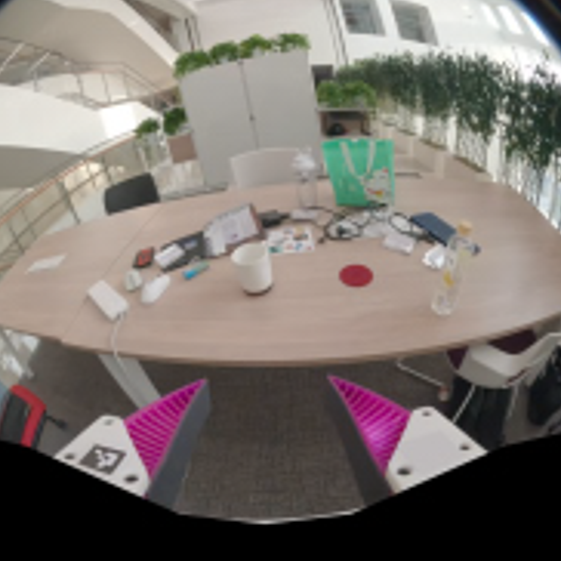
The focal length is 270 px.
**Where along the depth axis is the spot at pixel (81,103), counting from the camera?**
Somewhere near 2878mm.

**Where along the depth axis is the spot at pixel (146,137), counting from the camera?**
Somewhere near 2868mm.

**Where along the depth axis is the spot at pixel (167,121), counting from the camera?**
Somewhere near 2844mm.

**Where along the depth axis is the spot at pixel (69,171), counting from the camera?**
Somewhere near 3059mm.

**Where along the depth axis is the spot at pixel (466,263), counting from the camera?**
Somewhere near 450mm.

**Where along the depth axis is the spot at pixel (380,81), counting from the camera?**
Somewhere near 3729mm.

